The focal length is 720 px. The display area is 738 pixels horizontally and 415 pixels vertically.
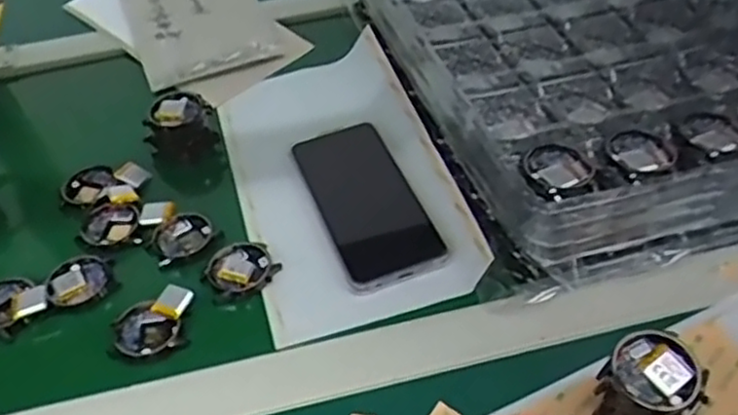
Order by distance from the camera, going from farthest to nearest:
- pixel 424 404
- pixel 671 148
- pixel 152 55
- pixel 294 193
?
pixel 152 55, pixel 294 193, pixel 671 148, pixel 424 404

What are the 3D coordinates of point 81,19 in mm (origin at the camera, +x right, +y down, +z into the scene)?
(-310, -202, 779)

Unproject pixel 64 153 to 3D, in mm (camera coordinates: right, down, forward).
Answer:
(-341, -61, 810)

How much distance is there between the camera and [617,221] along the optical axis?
45.2cm

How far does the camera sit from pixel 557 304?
0.458 meters

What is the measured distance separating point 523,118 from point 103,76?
1.498 ft

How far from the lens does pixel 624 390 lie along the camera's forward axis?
38.0cm

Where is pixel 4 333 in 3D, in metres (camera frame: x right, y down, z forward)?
(-0.248, 0.086, 0.492)

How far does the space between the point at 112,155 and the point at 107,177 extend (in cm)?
21.0

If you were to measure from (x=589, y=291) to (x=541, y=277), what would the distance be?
31 millimetres

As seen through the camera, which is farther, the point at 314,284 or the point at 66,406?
the point at 314,284

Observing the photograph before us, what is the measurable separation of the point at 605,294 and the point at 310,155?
25.4 centimetres

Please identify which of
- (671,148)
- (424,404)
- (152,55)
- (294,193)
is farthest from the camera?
(152,55)

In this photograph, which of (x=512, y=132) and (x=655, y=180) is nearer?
(x=655, y=180)

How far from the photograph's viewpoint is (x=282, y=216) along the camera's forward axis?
1.791ft

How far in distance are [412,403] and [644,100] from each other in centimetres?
28.7

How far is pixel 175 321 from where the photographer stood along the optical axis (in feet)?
1.607

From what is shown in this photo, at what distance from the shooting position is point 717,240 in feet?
1.594

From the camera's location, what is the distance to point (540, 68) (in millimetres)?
582

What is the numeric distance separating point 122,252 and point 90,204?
6.7cm

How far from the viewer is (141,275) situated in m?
0.525

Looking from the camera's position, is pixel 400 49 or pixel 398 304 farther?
pixel 400 49

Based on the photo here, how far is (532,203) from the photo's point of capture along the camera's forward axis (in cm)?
45.5
